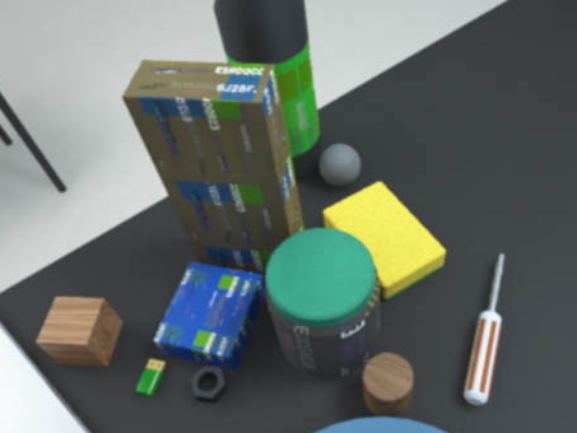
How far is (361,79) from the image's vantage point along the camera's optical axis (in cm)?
217.3

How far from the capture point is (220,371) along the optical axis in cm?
44.9

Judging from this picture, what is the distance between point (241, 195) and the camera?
0.428 meters

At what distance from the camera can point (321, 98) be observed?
2129 millimetres

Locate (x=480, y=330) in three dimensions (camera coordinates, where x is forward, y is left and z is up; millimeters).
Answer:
(435, -158, -94)

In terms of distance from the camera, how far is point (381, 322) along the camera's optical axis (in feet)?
1.544

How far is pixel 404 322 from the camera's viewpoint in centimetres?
46.8

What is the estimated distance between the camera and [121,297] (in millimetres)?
525

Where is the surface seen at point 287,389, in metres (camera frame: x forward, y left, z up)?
(0.445, 0.001, -0.142)

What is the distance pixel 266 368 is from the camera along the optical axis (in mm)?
459

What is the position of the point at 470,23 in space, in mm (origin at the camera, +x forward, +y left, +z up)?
(728, -244, 258)

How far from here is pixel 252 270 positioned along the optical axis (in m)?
0.515
